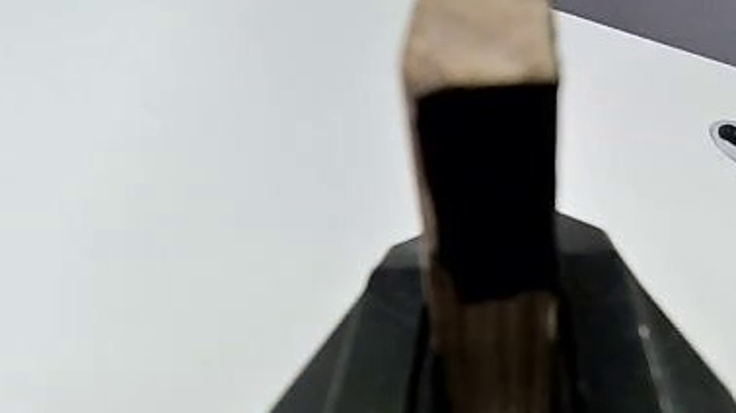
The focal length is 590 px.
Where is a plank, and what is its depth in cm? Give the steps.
Location: (495, 328)
Endpoints: (427, 300), (553, 300)
Size in pixels = 553 − 427 = 126 px
Physical size ≈ 1.3 cm
Depth = focal length × physical size ÷ size in pixels = 590 × 1.3 ÷ 126 = 6.1 cm
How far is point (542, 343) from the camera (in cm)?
6.4
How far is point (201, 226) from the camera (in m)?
0.25
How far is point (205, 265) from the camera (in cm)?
23.8
